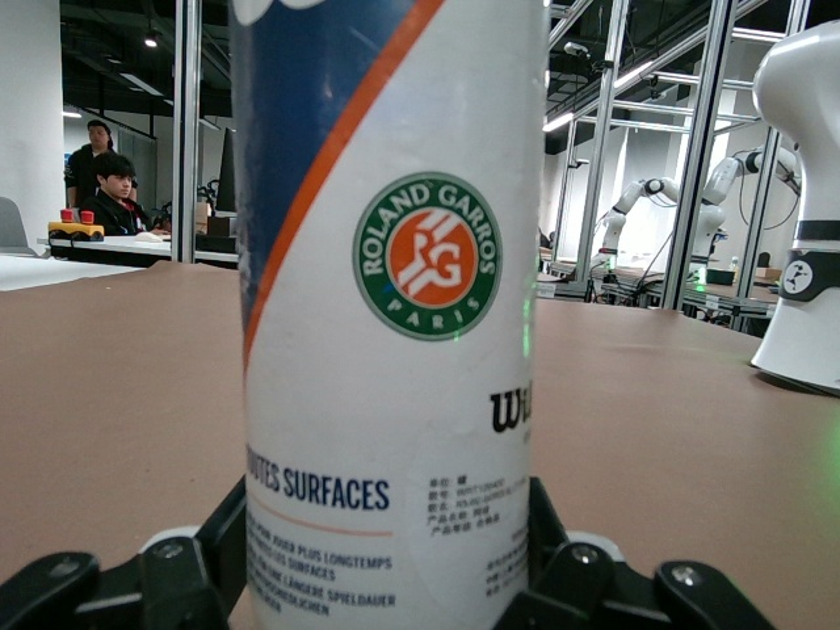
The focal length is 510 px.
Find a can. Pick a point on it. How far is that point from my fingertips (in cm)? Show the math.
Where the fingertips would meet: pixel (392, 513), depth ≈ 16.4 cm
Can: pixel (389, 117), depth ≈ 9.6 cm
Ahead = object depth − fingertip depth = 9.6 − 16.4 = -6.8 cm
Right of the fingertips ≈ 0.4 cm
Down from the fingertips ≈ -10.1 cm
Distance = √(ahead² + right² + down²) = √((-6.8)² + 0.4² + (-10.1)²) = 12.2 cm
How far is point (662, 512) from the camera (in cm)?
26.0
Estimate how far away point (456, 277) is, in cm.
10.3
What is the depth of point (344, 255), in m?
0.10
